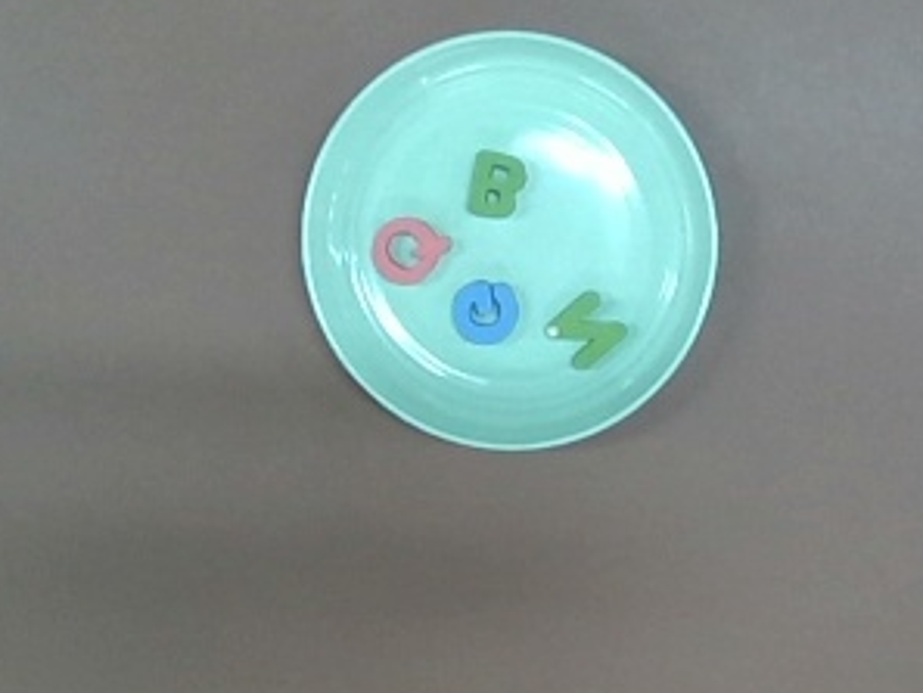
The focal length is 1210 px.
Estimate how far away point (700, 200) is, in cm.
57.6
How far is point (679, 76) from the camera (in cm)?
58.5
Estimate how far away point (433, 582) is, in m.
0.625
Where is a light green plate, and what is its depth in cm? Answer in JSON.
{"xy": [511, 240], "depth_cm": 59.3}
